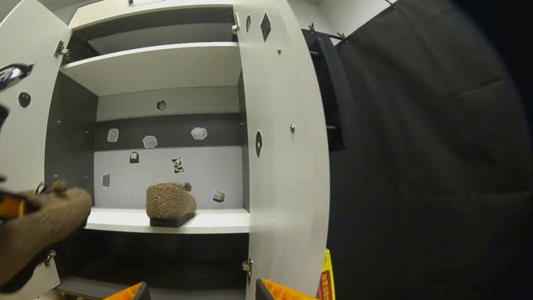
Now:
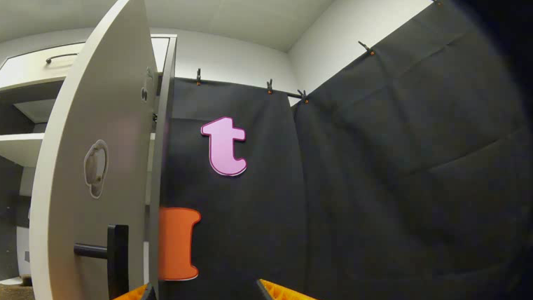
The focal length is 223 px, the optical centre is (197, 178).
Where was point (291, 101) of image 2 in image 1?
[333, 41]
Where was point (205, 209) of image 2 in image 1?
hidden
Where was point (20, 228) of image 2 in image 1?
[98, 153]
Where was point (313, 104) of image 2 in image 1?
[353, 44]
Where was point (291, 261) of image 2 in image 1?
[351, 176]
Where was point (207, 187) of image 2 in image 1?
hidden
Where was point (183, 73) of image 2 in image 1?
hidden
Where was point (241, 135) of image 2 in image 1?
hidden
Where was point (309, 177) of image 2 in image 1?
[359, 103]
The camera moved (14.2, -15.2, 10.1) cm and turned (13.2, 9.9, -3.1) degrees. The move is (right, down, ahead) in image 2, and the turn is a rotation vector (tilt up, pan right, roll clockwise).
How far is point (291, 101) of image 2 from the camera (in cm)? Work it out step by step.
Match in image 1: (333, 41)
Lens distortion: too large to triangulate
Depth by eye ≈ 107.6 cm
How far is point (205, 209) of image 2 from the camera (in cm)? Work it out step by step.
Match in image 1: hidden, so can't triangulate
Depth by eye ≈ 84.7 cm
